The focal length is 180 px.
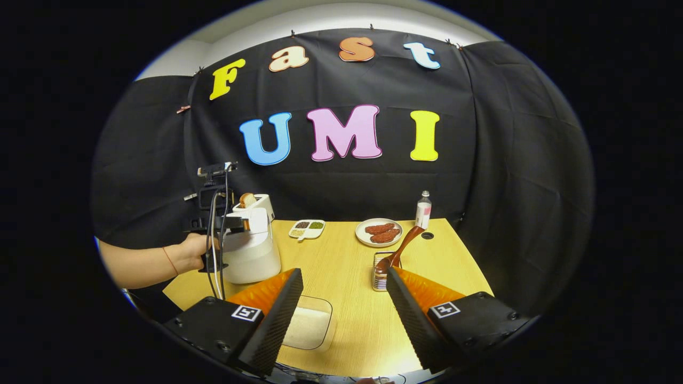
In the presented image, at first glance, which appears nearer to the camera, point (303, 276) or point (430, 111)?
point (303, 276)

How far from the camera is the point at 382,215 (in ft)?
3.06

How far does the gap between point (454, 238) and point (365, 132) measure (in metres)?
0.68

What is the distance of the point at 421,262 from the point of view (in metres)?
0.50

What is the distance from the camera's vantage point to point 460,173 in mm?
793

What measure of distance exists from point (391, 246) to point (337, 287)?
0.28 metres

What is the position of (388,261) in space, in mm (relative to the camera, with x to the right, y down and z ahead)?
(130, 208, 439)

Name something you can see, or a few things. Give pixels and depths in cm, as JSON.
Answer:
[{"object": "small bottle", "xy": [423, 210], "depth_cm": 63.2}, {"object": "wooden table", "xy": [341, 250], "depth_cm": 62.4}, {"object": "chopstick holder", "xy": [380, 279], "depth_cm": 39.1}, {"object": "rice cooker", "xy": [250, 256], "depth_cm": 39.4}, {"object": "wooden spoon", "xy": [403, 246], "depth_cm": 42.8}]

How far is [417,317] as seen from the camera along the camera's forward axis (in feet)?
0.21

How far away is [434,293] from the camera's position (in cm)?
8.5

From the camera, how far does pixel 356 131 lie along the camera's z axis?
774mm

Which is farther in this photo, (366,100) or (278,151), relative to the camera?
(278,151)

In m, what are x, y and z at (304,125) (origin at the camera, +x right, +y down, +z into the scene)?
(-0.187, -0.403, 0.778)

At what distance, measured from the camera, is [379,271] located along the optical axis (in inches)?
16.79

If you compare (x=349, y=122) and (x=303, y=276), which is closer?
(x=303, y=276)

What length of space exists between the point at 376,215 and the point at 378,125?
547 millimetres

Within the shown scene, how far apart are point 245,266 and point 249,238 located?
0.10 meters

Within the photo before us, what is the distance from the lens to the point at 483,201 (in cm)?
72.5
